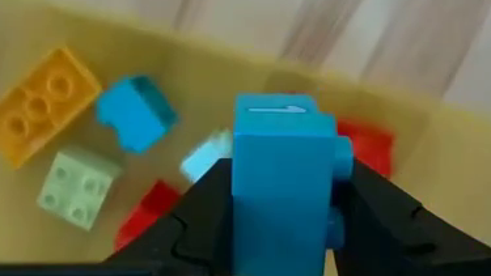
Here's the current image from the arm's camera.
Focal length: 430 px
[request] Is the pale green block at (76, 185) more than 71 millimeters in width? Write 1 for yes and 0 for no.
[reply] 0
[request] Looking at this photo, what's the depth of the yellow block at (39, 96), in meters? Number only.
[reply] 0.21
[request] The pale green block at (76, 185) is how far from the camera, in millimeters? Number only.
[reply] 217
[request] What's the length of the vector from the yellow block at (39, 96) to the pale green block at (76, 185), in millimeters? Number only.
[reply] 49
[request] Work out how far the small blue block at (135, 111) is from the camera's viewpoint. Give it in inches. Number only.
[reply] 8
